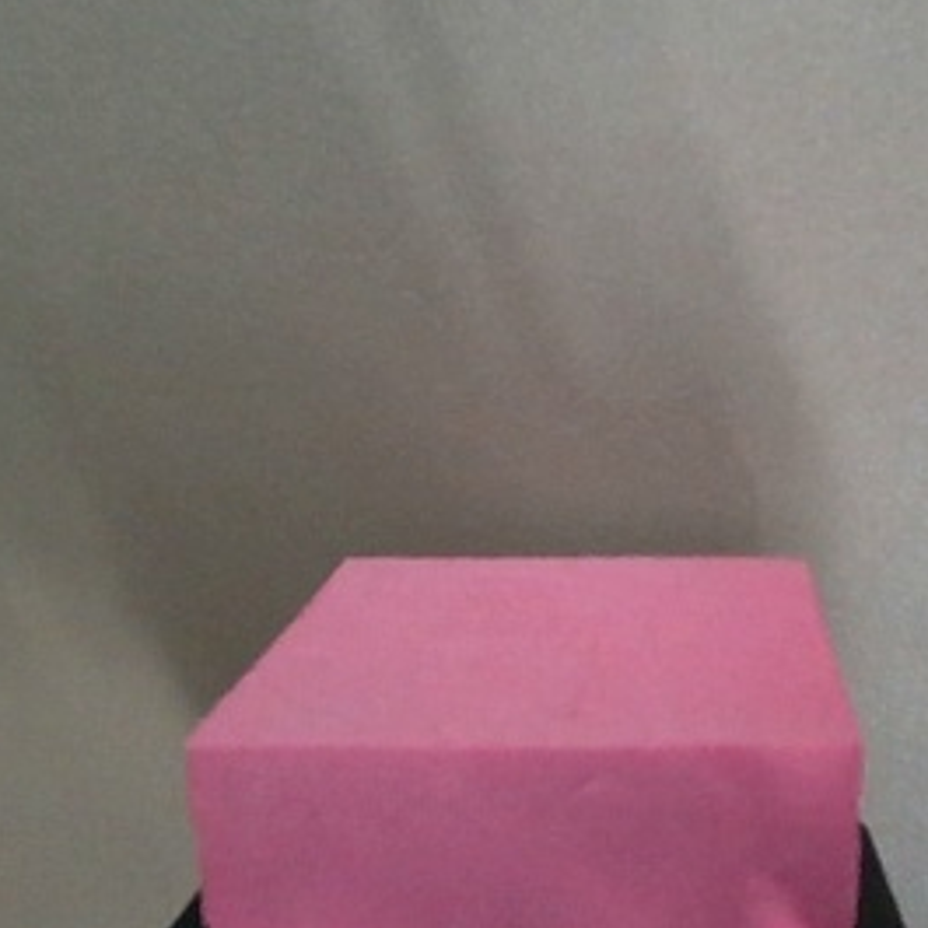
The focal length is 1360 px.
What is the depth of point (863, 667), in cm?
18.7
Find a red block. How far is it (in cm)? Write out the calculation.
Location: (530, 810)
Endpoints: (204, 899), (852, 899)
Size in the image = 852 - 204 = 648 px
True size ≈ 5.7 cm
Distance = focal length × true size / size in the image = 1360 × 5.7 / 648 = 12.0 cm
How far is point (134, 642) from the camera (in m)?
0.190
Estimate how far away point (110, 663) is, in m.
0.190
